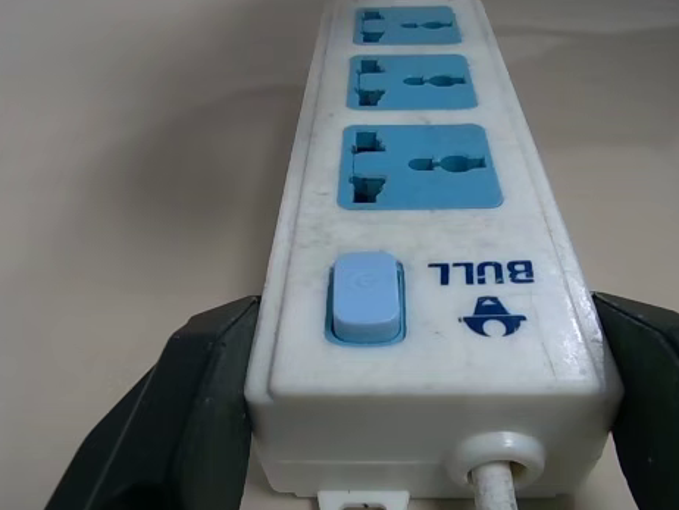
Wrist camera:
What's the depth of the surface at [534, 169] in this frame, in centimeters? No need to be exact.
12 centimeters
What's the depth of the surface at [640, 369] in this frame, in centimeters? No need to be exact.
8 centimeters
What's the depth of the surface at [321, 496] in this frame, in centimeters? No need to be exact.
10 centimeters
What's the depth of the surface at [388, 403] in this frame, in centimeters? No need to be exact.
8 centimeters
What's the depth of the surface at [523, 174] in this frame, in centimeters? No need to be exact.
12 centimeters
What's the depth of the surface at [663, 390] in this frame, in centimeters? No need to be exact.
7 centimeters
